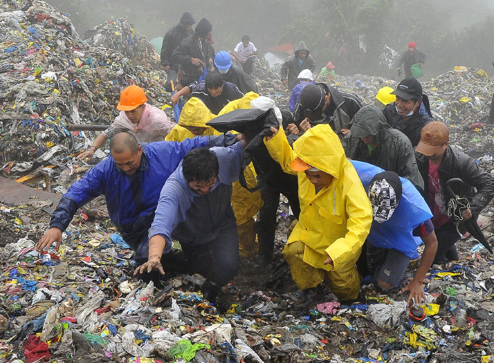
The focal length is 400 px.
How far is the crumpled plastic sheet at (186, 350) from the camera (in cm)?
256.2
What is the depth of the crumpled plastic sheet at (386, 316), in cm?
345.7
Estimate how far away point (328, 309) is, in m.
3.711
